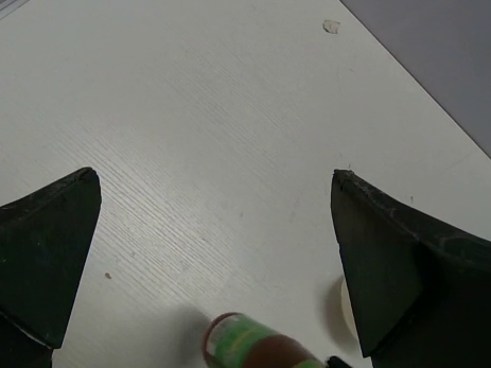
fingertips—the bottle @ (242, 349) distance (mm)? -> 194
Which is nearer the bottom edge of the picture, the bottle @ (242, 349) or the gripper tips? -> the bottle @ (242, 349)
